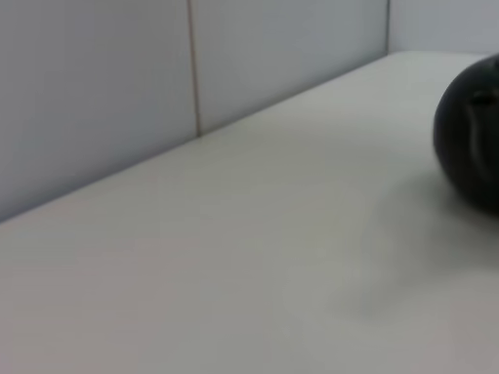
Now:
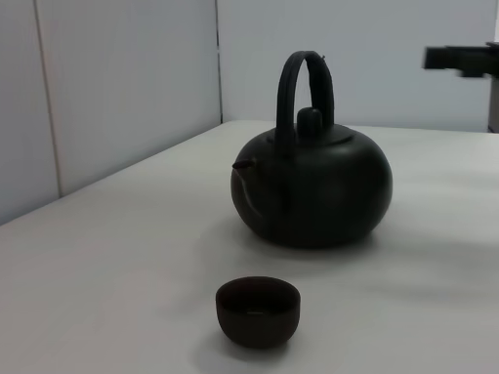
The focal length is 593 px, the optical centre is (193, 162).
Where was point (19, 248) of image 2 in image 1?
[153, 196]
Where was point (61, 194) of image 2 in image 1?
[199, 132]
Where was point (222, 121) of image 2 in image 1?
[387, 52]
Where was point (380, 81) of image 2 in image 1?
out of view
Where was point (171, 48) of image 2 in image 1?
out of view
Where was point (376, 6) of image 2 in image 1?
out of view
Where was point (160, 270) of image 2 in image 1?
[334, 241]
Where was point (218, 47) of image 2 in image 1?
out of view
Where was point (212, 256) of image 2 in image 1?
[405, 226]
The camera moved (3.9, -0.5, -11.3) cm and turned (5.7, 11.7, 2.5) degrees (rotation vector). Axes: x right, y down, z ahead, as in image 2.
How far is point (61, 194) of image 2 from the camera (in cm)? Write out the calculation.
Match in image 1: (199, 132)
Lens distortion: small
With the camera's turn undone = (199, 132) rotated by (-5.7, -11.7, -2.5) degrees = (76, 194)
Disparity in x = 76 - 61 = 15 px
Pixels from centre = 76 - 193 = -117 px
Depth = (focal length * move right - pixels from centre * move ahead) / disparity = (593 * 3.9 - (-117) * (-11.3)) / 15 = (2312.7 - 1322.1) / 15 = 990.6 / 15 = 66.0 cm
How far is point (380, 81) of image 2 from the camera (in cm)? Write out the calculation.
Match in image 1: out of view, so can't triangulate
Estimated depth: about 85.9 cm
